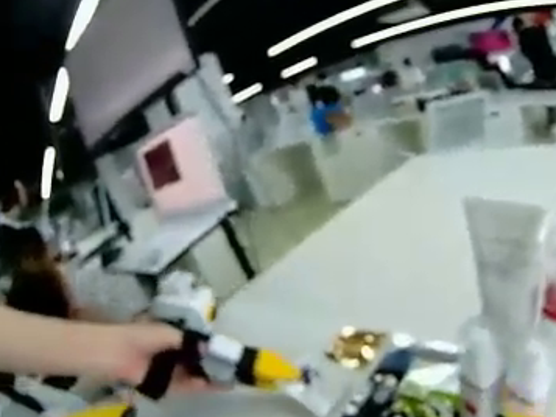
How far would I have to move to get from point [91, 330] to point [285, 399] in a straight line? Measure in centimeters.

~23.0 centimeters

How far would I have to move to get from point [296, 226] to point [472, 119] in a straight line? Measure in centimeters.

~186.9 centimeters

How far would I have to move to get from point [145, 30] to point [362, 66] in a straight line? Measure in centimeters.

~490.7 centimeters

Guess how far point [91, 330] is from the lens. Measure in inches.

~11.6 inches

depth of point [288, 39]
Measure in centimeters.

~487.0 centimeters

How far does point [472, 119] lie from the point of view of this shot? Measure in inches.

~63.7 inches

